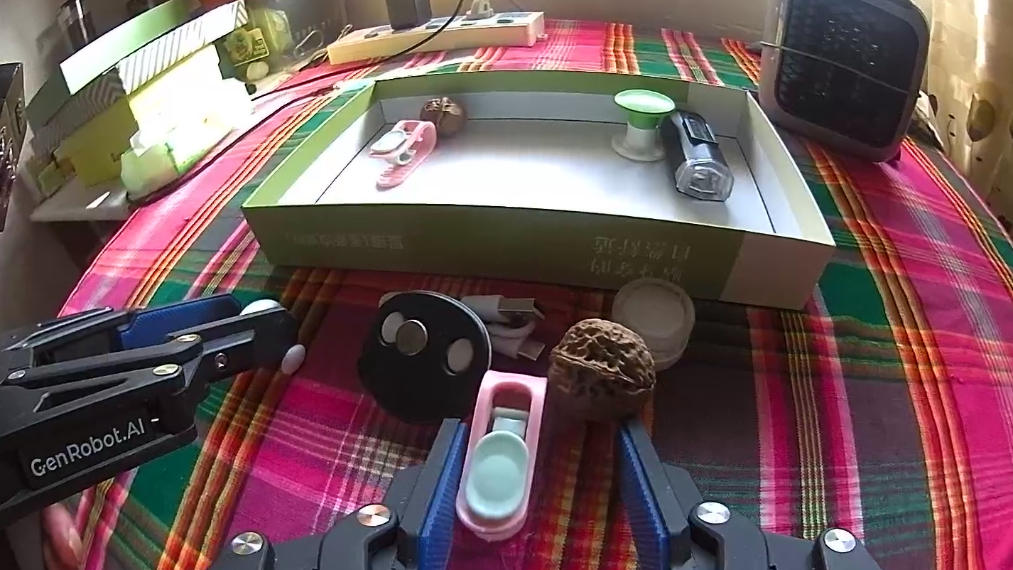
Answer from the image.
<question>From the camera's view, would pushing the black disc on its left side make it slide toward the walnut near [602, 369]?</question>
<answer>yes</answer>
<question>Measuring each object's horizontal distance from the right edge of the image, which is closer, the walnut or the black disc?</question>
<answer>the walnut</answer>
